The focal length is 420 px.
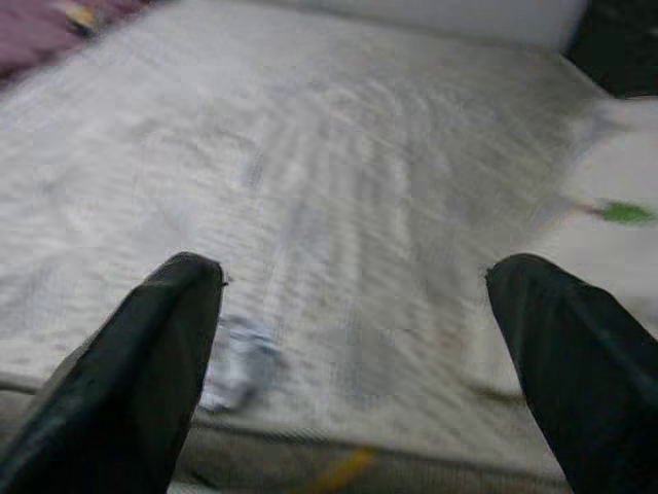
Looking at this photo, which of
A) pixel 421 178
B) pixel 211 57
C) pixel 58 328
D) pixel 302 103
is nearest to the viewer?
pixel 58 328

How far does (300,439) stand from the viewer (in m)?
0.312

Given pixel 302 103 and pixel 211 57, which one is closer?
pixel 302 103

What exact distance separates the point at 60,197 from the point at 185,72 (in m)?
0.443

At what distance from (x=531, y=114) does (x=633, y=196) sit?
58.3cm

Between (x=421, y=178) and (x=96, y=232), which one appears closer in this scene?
(x=96, y=232)

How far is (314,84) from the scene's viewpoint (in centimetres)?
86.0

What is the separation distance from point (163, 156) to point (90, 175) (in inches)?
3.76

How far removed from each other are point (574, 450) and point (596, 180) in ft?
1.429

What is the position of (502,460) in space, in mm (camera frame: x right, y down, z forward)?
(133, 164, 318)

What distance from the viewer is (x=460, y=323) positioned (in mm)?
416

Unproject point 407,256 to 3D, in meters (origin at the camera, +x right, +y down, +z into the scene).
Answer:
(0.093, 0.014, 0.484)

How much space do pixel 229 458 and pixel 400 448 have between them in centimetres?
12.8

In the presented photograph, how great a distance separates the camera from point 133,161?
1.860ft

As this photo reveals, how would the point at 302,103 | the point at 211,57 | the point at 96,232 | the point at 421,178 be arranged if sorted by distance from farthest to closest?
the point at 211,57
the point at 302,103
the point at 421,178
the point at 96,232

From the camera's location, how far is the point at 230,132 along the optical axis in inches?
26.05

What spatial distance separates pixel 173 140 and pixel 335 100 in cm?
33.7

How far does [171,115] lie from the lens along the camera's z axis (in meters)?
0.680

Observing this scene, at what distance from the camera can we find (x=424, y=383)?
35.8 centimetres

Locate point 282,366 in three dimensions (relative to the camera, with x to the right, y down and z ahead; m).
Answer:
(-0.038, 0.103, 0.353)

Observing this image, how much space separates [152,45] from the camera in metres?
0.914

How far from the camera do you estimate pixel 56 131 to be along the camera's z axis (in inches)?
23.68
